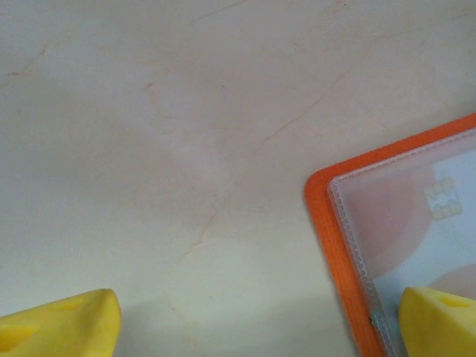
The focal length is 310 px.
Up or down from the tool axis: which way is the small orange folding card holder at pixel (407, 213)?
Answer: up
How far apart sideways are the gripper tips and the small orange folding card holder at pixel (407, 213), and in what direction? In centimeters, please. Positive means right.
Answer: +4.9
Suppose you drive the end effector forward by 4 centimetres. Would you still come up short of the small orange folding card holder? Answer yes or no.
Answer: no
